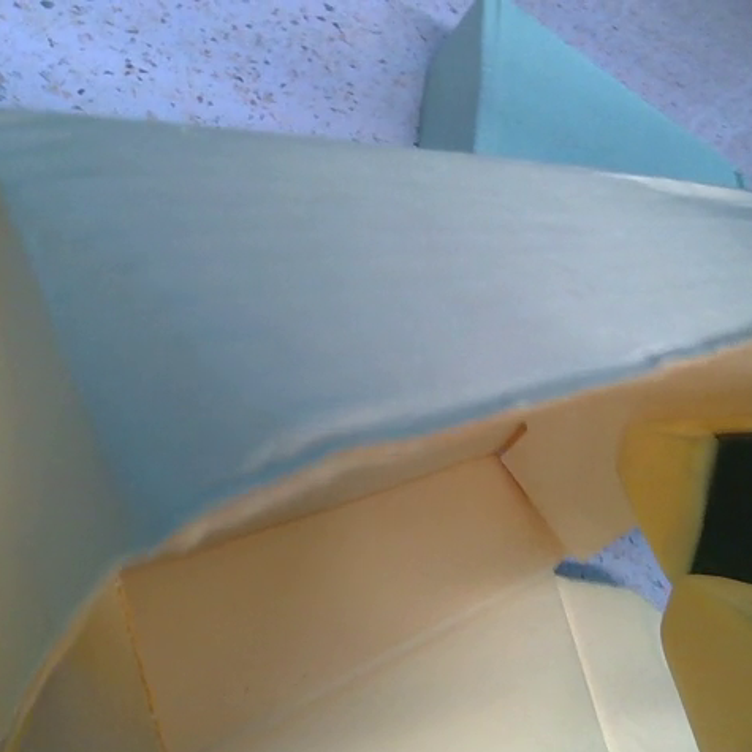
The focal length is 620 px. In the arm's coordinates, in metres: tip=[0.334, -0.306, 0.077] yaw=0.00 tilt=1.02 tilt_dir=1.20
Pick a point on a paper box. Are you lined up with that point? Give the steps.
Paper box: at (239, 592)
Going straight down, the gripper lands at: (223, 626)
Error right in the picture ≈ 0.004 m
Error up in the picture ≈ 0.008 m
Picture right, in the arm's axes = (cos(yaw), sin(yaw)) = (cos(0.00), sin(0.00)) = (1.000, 0.000)
Picture up, in the arm's axes = (-sin(yaw), cos(yaw)) = (0.000, 1.000)
Move = error right * picture right + error up * picture up = 0.004 * (1.000, 0.000) + 0.008 * (0.000, 1.000) = (0.004, 0.008) m
Target = tip + move = (0.334, -0.306) + (0.004, 0.008) = (0.338, -0.298) m
Distance to move = sqrt(0.004^2 + 0.008^2) = 0.009 m
Lined up (within 0.02 m)? 0.009 < 0.02, so yes
